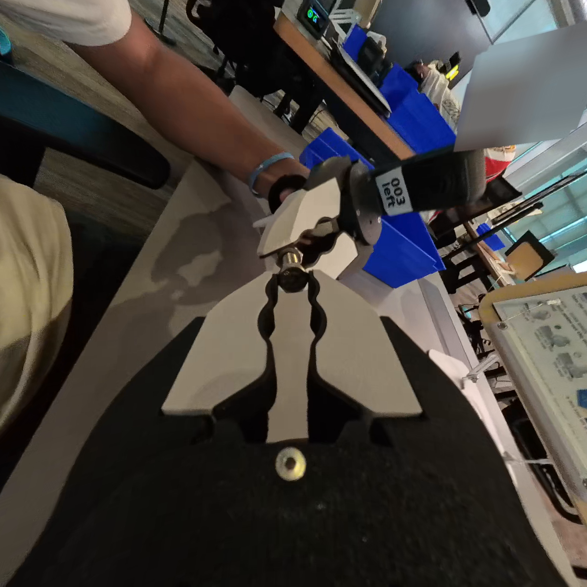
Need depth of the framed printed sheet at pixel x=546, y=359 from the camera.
0.344 meters.
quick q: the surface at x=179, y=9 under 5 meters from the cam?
Yes.
